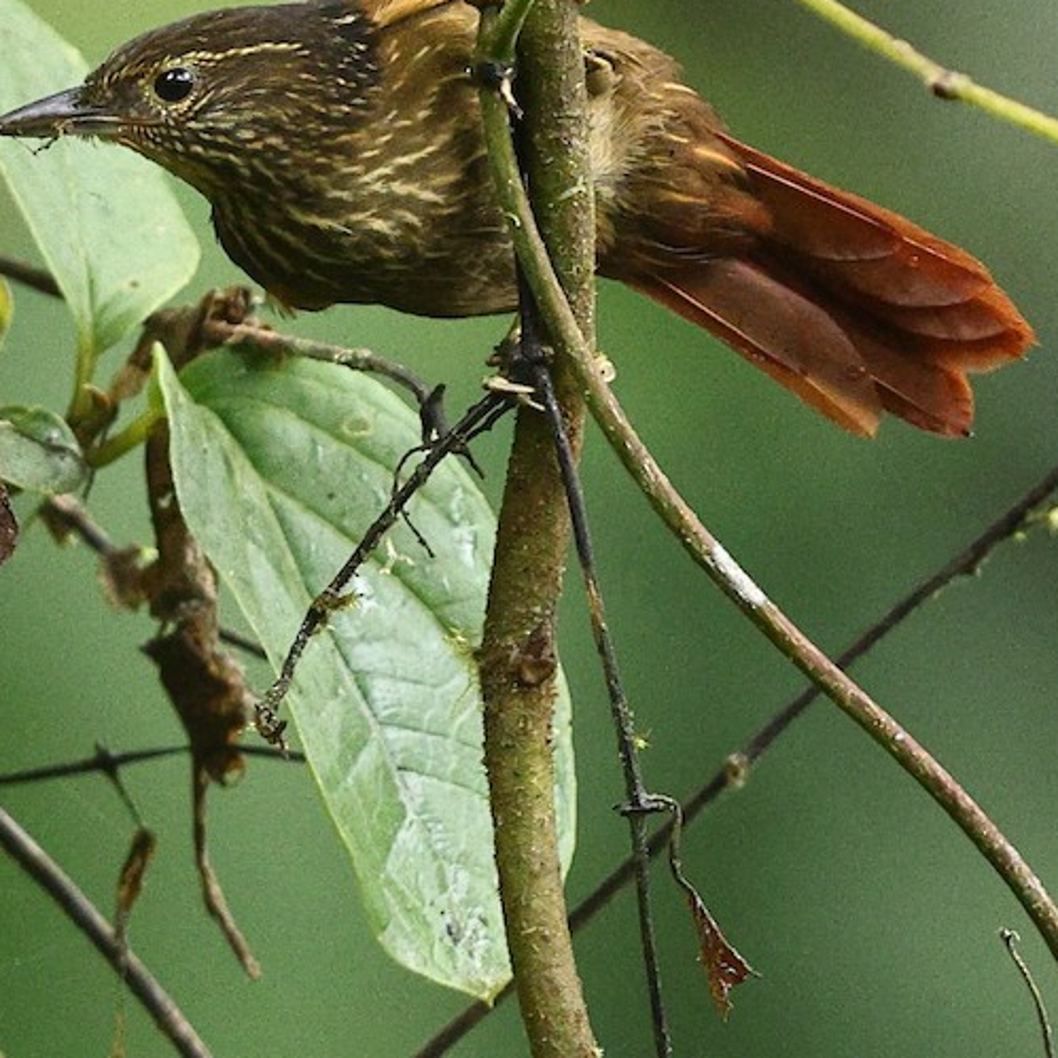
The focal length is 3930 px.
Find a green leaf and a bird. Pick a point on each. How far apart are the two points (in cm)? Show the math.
Green leaf: at (378, 647), depth ≈ 62.1 cm
Bird: at (429, 227), depth ≈ 69.5 cm
Difference in the image plane ≈ 6.7 cm
Depth difference = 69.5 − 62.1 = 7.4 cm
Straight-line distance = √(difference in the image plane² + depth difference²) = √(6.7² + 7.4²) = 10.0 cm
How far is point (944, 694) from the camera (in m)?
0.992
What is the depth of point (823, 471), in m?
0.990
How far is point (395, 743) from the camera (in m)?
0.611
